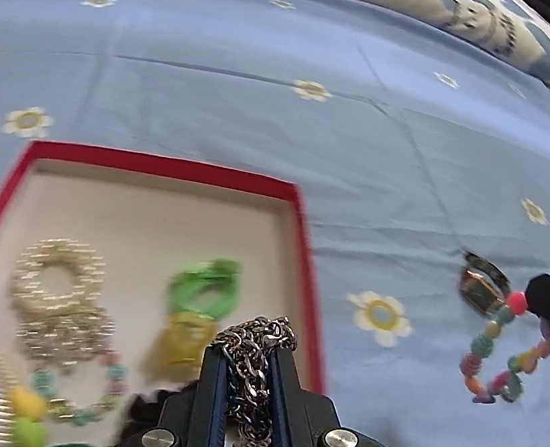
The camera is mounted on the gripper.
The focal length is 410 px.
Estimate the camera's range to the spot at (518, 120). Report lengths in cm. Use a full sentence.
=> Along the camera's viewing axis, the spot at (518, 120) is 69.3 cm out.
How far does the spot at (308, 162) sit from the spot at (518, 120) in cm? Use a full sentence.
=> The actual distance between the spot at (518, 120) and the spot at (308, 162) is close to 55.9 cm.
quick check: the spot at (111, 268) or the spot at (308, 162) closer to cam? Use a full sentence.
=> Comparing the spot at (111, 268) and the spot at (308, 162), the smaller distance from the camera belongs to the spot at (111, 268).
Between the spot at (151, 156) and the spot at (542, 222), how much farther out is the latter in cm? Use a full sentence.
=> With the spot at (151, 156) set to zero depth, the spot at (542, 222) sits at 16.9 cm.
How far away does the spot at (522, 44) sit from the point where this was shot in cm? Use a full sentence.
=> In this image, the depth of the spot at (522, 44) is roughly 90.8 cm.
